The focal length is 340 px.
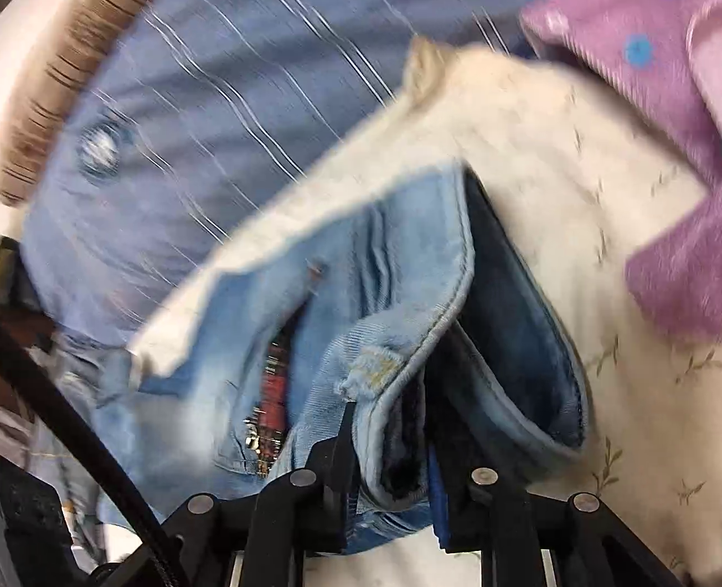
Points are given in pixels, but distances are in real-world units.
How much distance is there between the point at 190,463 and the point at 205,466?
2.8 cm

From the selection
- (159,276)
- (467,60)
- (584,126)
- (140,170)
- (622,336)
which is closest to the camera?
(622,336)

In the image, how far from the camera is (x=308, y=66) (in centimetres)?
35.0

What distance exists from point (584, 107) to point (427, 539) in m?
0.301

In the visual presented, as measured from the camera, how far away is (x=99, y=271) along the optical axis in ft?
1.753

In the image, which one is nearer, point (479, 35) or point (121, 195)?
point (479, 35)

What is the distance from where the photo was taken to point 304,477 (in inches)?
2.96

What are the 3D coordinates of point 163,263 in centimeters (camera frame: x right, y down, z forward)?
(-34.0, -5.8, 51.7)

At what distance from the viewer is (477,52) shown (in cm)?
28.0

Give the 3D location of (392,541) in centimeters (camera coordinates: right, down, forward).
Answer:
(1.4, 12.4, 13.8)

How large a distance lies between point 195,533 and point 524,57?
46.7cm

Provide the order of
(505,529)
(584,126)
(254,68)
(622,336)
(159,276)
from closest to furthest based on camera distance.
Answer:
(505,529) → (622,336) → (584,126) → (254,68) → (159,276)

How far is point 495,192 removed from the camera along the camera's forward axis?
0.699 ft

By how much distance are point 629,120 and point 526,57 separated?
8.35 inches

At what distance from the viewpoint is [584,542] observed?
45mm

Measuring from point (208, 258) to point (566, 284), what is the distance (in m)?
0.502

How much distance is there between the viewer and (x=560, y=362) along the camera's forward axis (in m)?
0.127

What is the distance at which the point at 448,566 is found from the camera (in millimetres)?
118

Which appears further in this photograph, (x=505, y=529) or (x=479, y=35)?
(x=479, y=35)

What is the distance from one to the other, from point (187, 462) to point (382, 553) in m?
0.203

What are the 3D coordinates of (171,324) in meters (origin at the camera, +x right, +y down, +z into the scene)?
(-0.279, 0.039, 0.446)

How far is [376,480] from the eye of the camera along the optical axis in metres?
0.089
